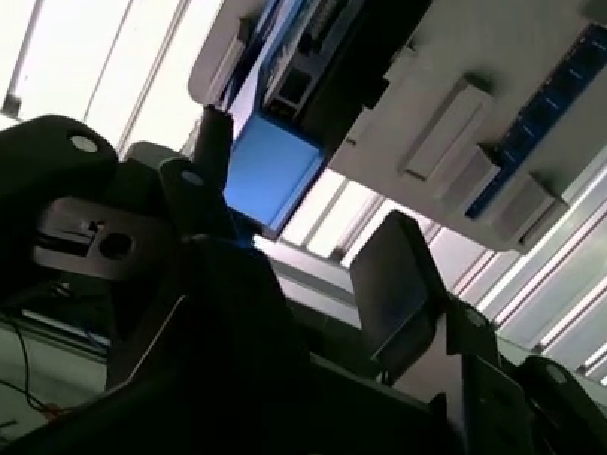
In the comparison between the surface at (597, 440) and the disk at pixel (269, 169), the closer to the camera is the surface at (597, 440).
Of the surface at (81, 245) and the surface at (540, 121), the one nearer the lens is the surface at (81, 245).
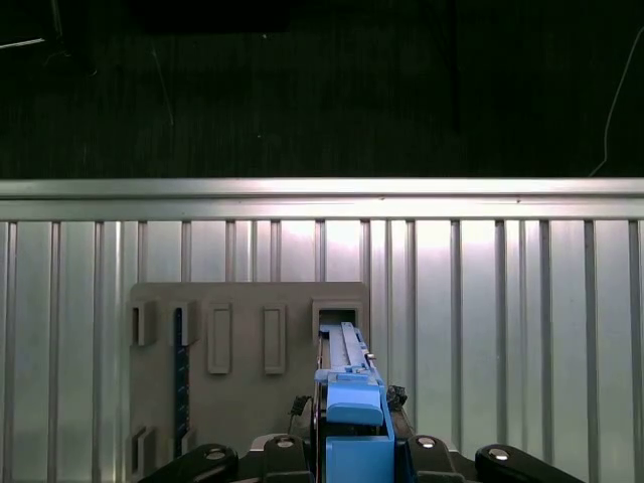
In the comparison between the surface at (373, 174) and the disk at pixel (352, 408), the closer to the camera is the disk at pixel (352, 408).
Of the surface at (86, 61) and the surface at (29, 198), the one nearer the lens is the surface at (29, 198).
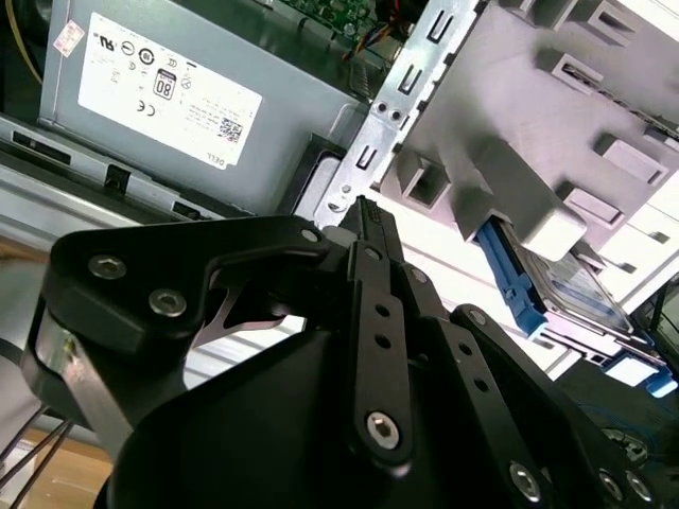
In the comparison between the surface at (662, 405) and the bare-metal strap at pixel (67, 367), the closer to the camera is the bare-metal strap at pixel (67, 367).
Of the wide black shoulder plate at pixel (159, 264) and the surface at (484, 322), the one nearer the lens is the wide black shoulder plate at pixel (159, 264).
